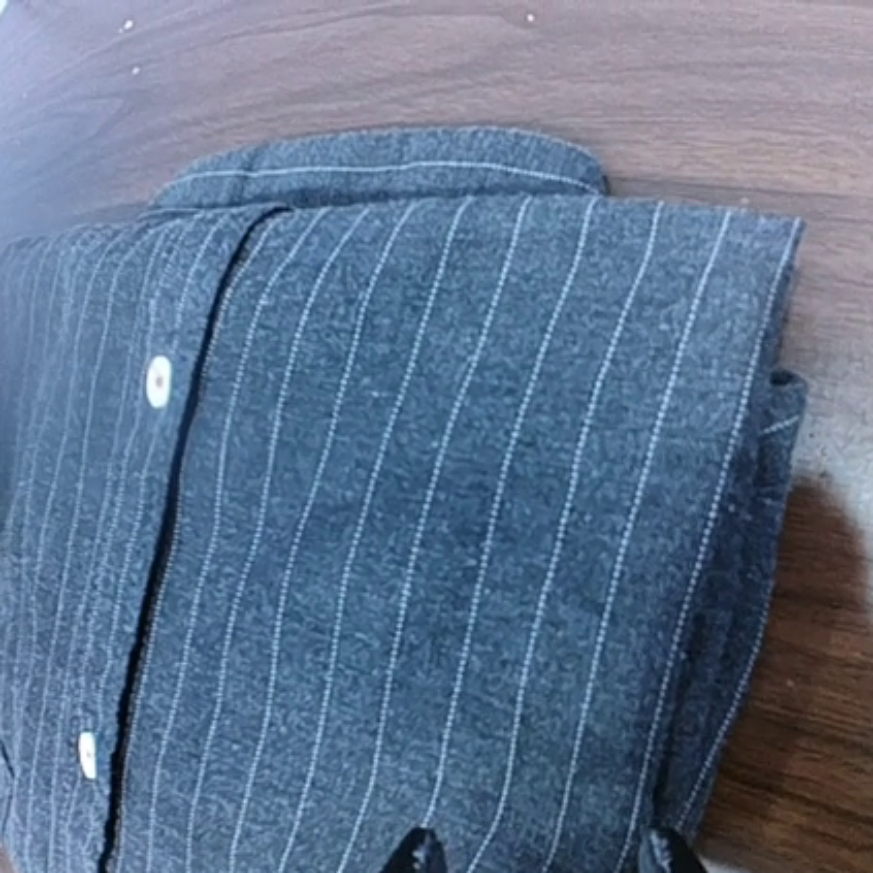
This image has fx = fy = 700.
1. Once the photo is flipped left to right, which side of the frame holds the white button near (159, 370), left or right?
Right.
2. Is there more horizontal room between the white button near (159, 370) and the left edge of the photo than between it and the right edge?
No.
